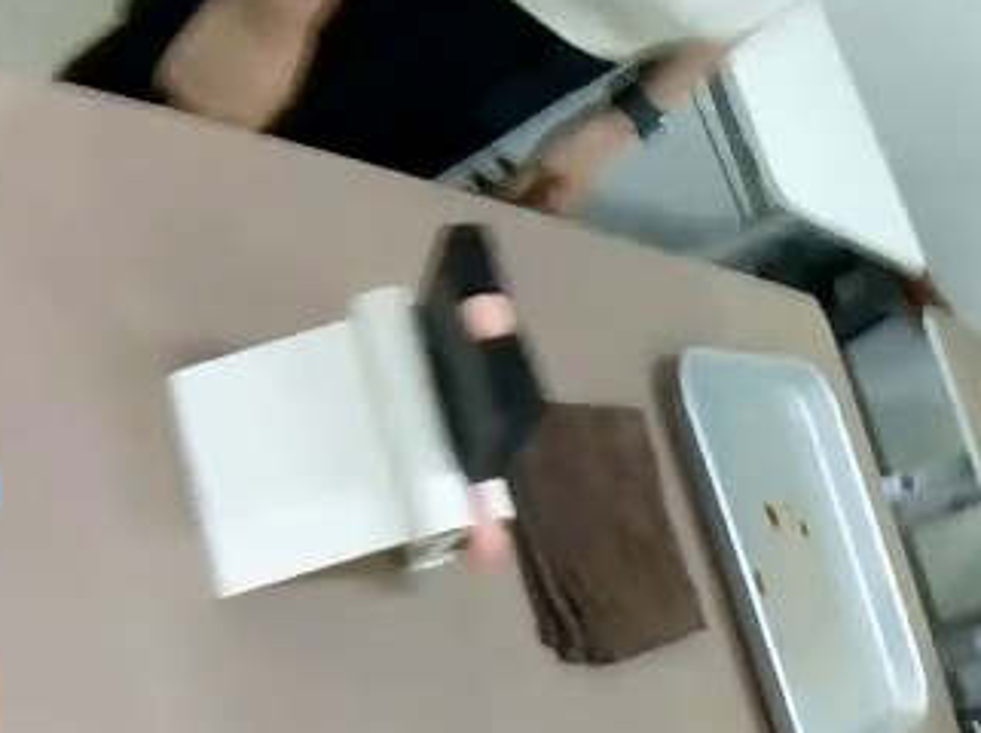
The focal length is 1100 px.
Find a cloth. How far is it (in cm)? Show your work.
Location: (606, 575)
Opposite edges: (556, 404), (631, 658)
Apparent size = √((631 − 556)² + (658 − 404)²) = 265 px
Physical size ≈ 16.8 cm
Depth = focal length × physical size / apparent size = 1100 × 16.8 / 265 = 69.7 cm
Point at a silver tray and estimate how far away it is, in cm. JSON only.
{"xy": [777, 468], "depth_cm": 97.2}
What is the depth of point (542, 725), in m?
0.599
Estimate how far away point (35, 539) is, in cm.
38.6
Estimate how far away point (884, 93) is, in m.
3.365
